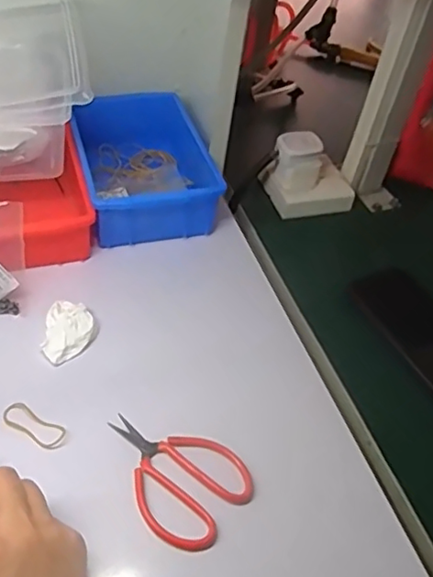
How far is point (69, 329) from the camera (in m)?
0.520
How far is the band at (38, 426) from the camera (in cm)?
47.4
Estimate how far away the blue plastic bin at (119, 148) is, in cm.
65.5
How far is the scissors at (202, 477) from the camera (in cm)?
44.4
